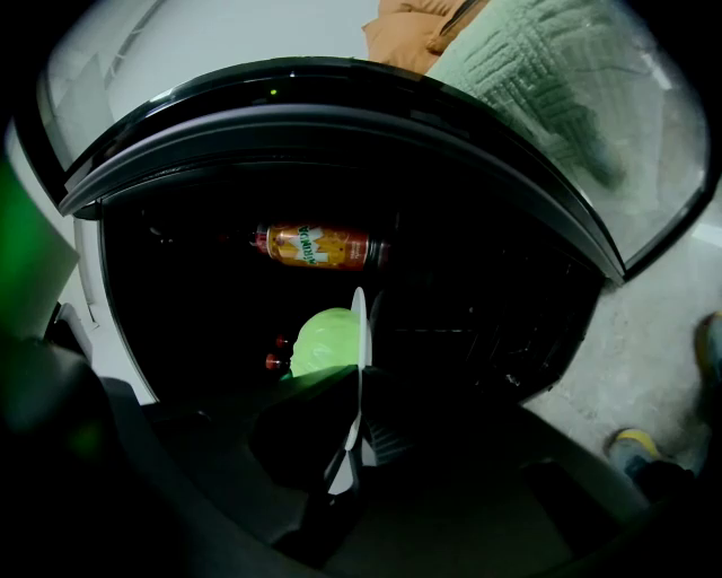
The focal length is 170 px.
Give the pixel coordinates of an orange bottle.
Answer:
[318, 246]

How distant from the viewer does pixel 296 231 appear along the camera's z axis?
0.148 metres

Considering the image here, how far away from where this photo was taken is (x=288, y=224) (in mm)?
148

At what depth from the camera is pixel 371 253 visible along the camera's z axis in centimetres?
15.9

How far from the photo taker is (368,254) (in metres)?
0.160
